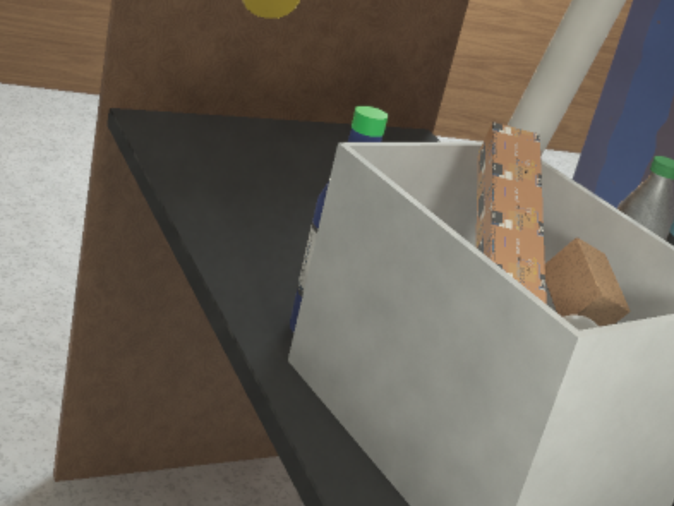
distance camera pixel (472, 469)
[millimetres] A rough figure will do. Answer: ~721 mm
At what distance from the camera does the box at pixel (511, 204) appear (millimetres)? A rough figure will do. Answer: ~791 mm
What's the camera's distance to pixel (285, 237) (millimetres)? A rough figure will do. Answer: ~1163 mm
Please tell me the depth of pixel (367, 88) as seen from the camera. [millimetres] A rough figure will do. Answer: ~1539 mm
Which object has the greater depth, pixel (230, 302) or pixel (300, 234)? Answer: pixel (300, 234)
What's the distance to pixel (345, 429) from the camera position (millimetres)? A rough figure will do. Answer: ~863 mm
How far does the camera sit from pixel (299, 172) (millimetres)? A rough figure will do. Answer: ~1343 mm
